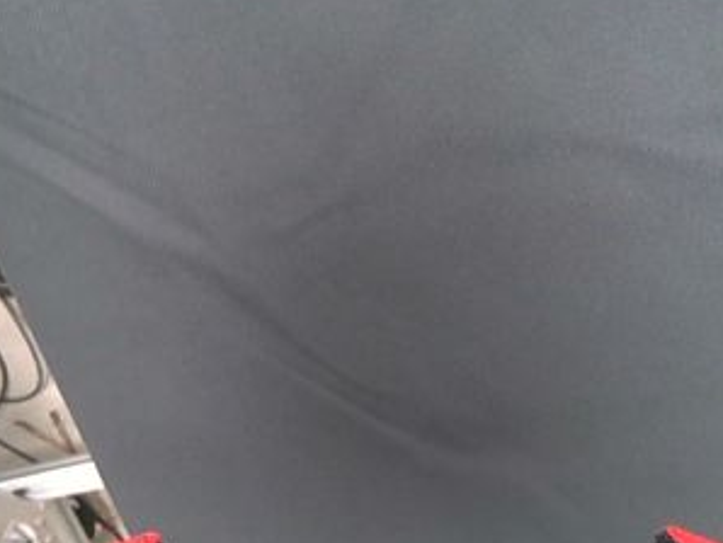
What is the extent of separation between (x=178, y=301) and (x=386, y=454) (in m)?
0.07

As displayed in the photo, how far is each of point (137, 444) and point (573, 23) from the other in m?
0.17

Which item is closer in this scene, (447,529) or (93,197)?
(93,197)

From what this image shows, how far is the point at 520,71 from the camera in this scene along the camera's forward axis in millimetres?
224

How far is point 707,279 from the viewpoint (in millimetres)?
237

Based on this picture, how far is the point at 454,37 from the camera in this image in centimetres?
22.2

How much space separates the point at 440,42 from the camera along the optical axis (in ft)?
0.73

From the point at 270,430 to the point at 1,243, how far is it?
91mm

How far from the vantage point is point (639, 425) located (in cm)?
25.4

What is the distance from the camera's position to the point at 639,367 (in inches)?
9.74

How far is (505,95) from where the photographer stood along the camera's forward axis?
0.23 metres

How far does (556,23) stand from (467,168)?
39mm

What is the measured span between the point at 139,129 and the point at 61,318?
0.199 ft

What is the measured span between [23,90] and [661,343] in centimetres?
17.5

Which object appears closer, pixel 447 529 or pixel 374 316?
pixel 374 316

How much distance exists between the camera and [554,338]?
0.25m

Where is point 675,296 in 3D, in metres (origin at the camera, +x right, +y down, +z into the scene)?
(0.079, 0.007, 0.239)

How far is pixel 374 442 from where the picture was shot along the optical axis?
10.39 inches

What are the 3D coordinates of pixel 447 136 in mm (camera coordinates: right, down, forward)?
(21, -32, 231)

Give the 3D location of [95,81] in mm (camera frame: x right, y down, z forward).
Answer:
(-66, -47, 234)
